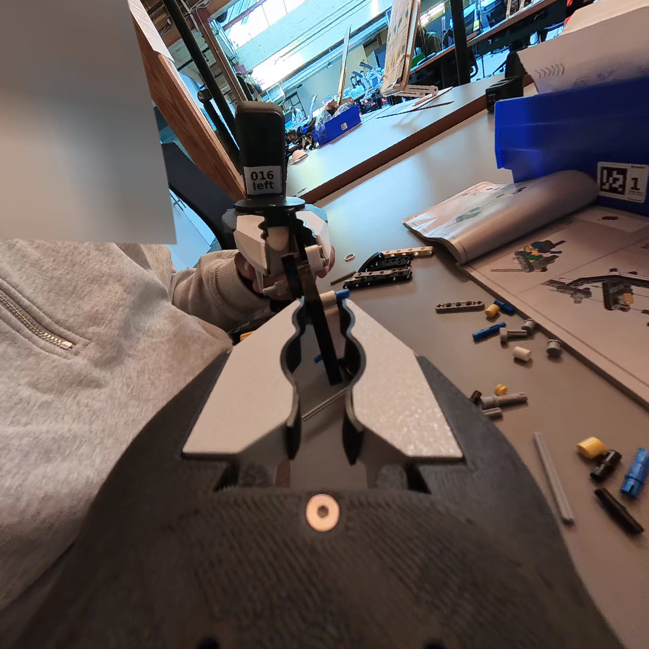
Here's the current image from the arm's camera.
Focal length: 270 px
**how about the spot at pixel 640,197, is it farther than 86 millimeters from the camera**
Yes.

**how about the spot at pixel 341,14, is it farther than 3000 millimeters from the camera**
Yes.

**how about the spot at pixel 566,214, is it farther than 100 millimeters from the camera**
Yes.

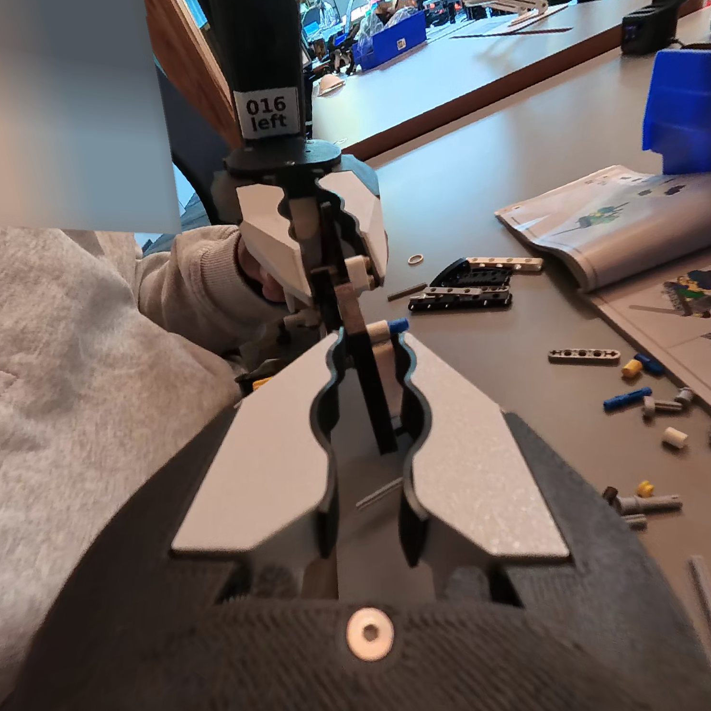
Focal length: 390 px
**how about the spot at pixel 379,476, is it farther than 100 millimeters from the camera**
Yes.

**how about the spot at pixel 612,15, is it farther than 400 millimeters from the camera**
Yes.

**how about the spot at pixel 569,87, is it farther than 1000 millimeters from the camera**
No.

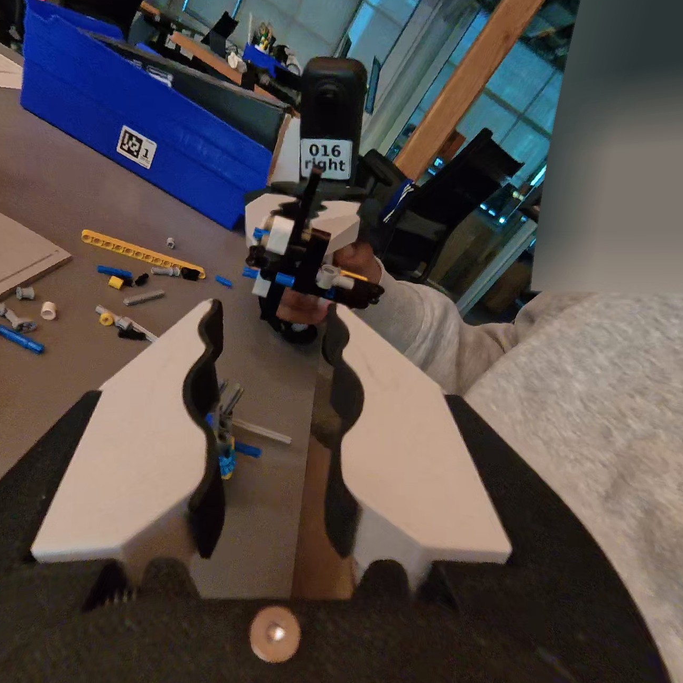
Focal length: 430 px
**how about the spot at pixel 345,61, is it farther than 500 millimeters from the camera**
No.

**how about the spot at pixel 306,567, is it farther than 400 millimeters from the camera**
No.

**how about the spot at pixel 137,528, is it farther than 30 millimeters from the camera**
Yes.

